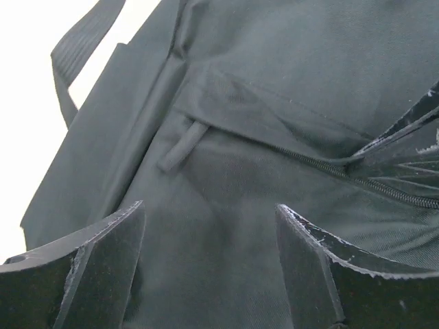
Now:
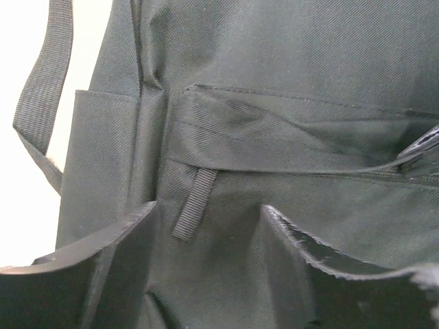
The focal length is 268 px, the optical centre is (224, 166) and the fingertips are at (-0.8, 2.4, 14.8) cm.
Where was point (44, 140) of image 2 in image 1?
[72, 76]
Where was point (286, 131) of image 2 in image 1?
[270, 118]
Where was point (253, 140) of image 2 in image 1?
[242, 115]
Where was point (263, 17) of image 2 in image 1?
[278, 31]
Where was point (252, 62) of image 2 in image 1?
[258, 63]
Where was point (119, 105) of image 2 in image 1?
[148, 61]
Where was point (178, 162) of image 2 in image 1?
[180, 112]
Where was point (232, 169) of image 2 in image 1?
[219, 127]
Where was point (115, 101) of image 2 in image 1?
[146, 57]
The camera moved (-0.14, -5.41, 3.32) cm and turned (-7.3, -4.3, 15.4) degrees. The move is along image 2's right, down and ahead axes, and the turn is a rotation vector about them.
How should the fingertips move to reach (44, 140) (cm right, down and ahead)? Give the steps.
Match in image 1: (72, 76)
Lens distortion: small
With the camera's turn undone = (72, 76) rotated by (7.3, 4.3, -15.4) degrees = (69, 83)
Parallax in y = 83 - 140 = -57 px
Pixels from centre = 83 - 166 = -83 px
Depth = (focal length × move down - pixels from centre × move ahead) / parallax = (268 × (-5.41) - (-83) × 3.32) / (-57) = (-1449.88 - (-275.56)) / (-57) = -1174.32 / (-57) = 20.6 cm
Right of the camera = (x - centre x) × depth / focal length = (44 - 224) × 20.6 / 268 = -13.8 cm
Down from the camera = (y - centre y) × depth / focal length = (140 - 166) × 20.6 / 268 = -2.0 cm
Offset = (right, down, depth) - fingertips = (-13.8, -2.0, 20.6) - (-0.8, 2.4, 14.8) = (-13.0, -4.4, 5.8) cm
Between the fingers? no
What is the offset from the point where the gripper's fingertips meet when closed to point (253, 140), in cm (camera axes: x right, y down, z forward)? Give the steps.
Match in image 1: (242, 115)
Lens distortion: small
With the camera's turn undone = (242, 115) rotated by (7.3, 4.3, -15.4) degrees = (244, 73)
Parallax in y = 73 - 140 = -67 px
Pixels from centre = 73 - 166 = -93 px
Depth = (focal length × move down - pixels from centre × move ahead) / parallax = (268 × (-5.41) - (-93) × 3.32) / (-67) = (-1449.88 - (-308.76)) / (-67) = -1141.12 / (-67) = 17.0 cm
Right of the camera = (x - centre x) × depth / focal length = (253 - 224) × 17.0 / 268 = 1.8 cm
Down from the camera = (y - centre y) × depth / focal length = (140 - 166) × 17.0 / 268 = -1.6 cm
Offset = (right, down, depth) - fingertips = (1.8, -1.6, 17.0) - (-0.8, 2.4, 14.8) = (2.6, -4.0, 2.2) cm
Between the fingers? no
